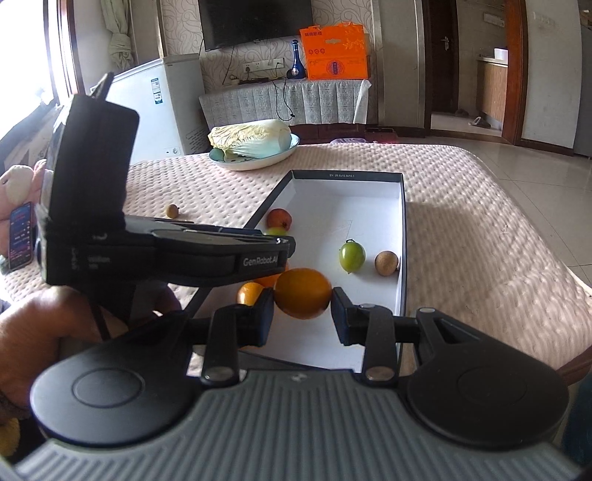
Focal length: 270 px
Relative to the camera, is pixel [359, 119] farther off than pixel [466, 43]?
no
Please tell me the depth of pixel [320, 255] as seen from the camera. Roughly is fine. Tell me briefly.
Measured from the camera, pixel [320, 255] is 0.31 m away.
Is pixel [184, 444] nearer the camera than pixel [427, 121] is?
yes
From the camera, how far is pixel [343, 195]? Roughly is fine. Tell me briefly.
Pixel [343, 195] is at a depth of 0.41 m.
What's the camera depth reading for pixel [440, 323]? Roughly is fine. Tell me briefly.
The estimated depth of pixel [440, 323] from the camera is 0.08 m.
From pixel [320, 255], how far is pixel [343, 195]? Roughly is fine. Tell me briefly.
A straight line from pixel [320, 255] to pixel [343, 195] would be 0.13 m long.
